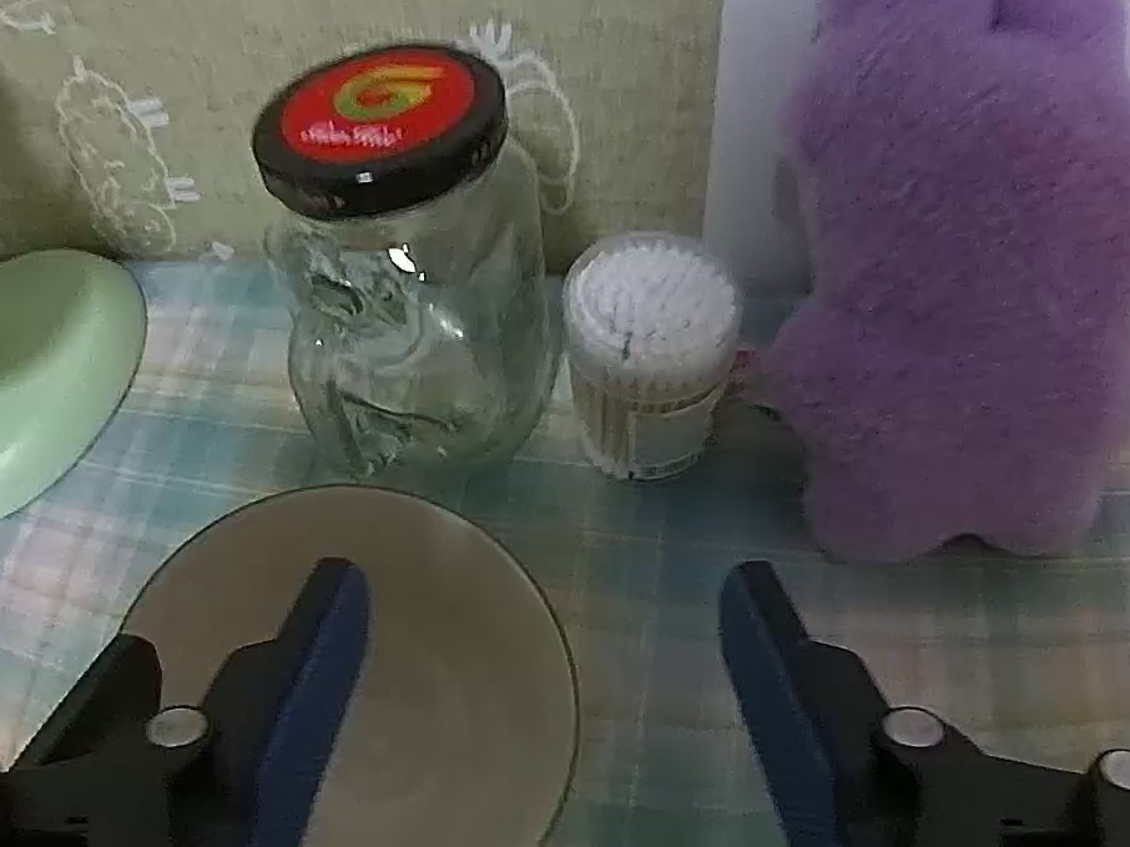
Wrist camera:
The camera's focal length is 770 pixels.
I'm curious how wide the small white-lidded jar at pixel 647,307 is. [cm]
5.1
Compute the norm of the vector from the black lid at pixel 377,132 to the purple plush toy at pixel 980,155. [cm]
16.2
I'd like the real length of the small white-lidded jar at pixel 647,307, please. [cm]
8.6
